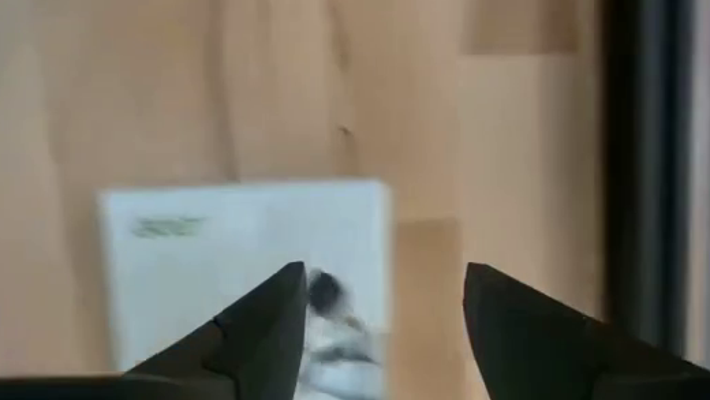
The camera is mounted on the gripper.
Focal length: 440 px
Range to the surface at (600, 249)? 0.165 m
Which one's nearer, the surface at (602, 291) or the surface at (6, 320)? the surface at (6, 320)
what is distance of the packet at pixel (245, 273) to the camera 0.149 m
